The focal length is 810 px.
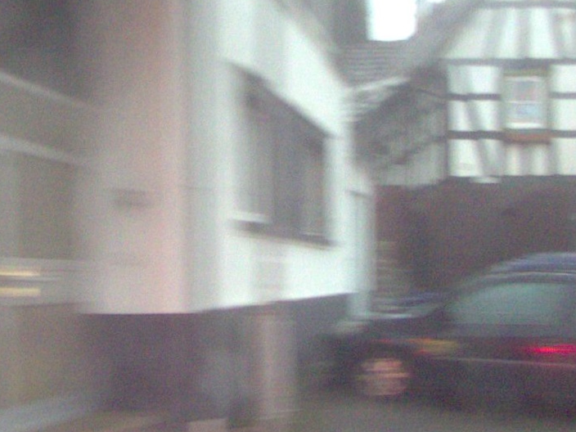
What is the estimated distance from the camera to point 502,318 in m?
8.84

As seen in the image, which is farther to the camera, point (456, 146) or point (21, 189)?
point (456, 146)

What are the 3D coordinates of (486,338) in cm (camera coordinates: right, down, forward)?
(198, 122, 881)

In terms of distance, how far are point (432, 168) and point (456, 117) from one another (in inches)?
54.9

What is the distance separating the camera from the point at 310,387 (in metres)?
9.21

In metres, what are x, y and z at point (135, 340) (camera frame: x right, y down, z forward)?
(-1.22, 0.96, 6.43)

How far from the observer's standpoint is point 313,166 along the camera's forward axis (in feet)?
38.9

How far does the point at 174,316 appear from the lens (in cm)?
639

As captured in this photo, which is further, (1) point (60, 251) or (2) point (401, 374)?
(2) point (401, 374)

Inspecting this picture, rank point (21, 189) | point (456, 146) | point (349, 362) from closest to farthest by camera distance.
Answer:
point (21, 189) < point (349, 362) < point (456, 146)

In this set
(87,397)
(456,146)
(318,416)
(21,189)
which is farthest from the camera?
(456,146)

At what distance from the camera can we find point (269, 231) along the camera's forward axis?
8.61 meters

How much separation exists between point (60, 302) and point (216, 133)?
2.01 m

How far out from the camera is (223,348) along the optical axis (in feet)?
23.2

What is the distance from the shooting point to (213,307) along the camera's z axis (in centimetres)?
689

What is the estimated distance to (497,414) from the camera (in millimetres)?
8585

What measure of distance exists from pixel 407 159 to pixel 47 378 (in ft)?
54.2

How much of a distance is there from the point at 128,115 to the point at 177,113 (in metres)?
0.43

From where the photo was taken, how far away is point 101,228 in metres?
6.61

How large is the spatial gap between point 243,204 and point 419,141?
12748 millimetres

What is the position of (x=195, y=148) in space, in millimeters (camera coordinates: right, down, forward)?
(-770, -536, 6721)

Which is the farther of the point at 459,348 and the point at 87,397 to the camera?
the point at 459,348

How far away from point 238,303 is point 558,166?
43.0 ft
